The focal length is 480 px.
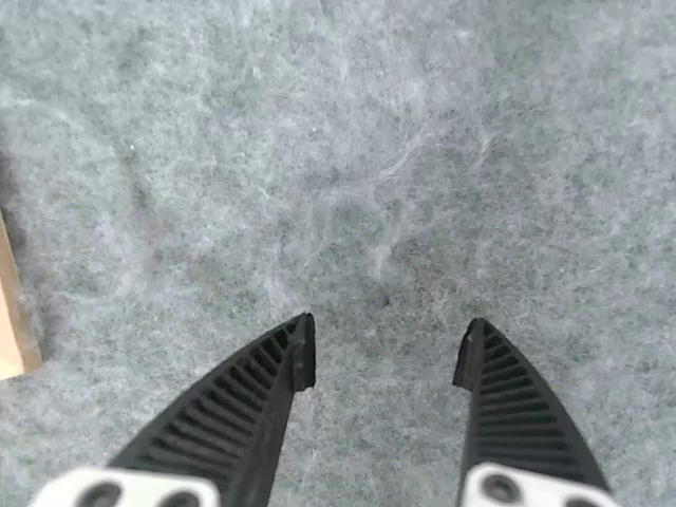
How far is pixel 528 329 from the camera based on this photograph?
15.6cm

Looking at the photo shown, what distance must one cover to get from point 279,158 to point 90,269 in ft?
0.222

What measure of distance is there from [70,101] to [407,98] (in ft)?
0.341

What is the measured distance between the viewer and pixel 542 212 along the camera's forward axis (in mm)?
156

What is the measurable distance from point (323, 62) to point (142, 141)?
6.1cm

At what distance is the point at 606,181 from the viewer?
0.156m

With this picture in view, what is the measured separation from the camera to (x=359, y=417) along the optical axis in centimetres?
15.3

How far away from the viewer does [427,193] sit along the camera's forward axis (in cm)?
15.3

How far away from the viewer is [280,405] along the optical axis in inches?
4.07

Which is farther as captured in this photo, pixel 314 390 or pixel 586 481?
pixel 314 390

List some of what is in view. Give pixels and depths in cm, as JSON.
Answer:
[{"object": "grey mat", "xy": [371, 158], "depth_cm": 15.2}]

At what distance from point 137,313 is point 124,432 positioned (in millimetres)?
37

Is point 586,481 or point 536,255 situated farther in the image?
point 536,255

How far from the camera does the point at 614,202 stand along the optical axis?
157 millimetres

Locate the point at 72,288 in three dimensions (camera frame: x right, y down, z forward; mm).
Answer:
(-80, 13, 149)

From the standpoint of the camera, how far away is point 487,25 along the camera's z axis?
0.499 ft

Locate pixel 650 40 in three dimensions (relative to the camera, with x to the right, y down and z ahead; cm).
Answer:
(10.3, -6.7, 15.5)
